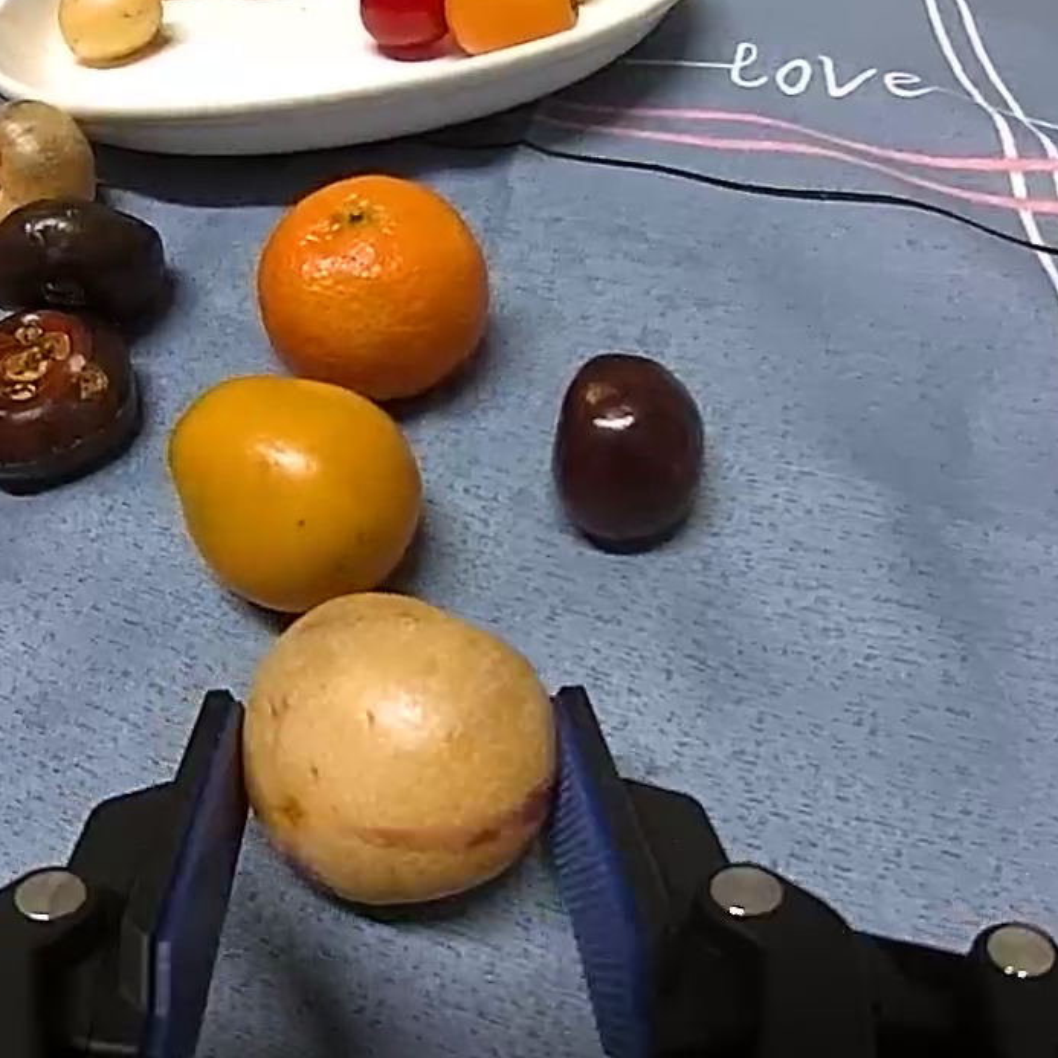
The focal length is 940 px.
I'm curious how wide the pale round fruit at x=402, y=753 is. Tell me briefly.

3.8 centimetres, roughly.

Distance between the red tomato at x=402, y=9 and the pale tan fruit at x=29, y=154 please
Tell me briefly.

Around 12.3 centimetres.

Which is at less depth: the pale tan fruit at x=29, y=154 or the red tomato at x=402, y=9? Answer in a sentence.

That would be the pale tan fruit.

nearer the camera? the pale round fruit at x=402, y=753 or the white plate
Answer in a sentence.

It looks like the pale round fruit is nearer.

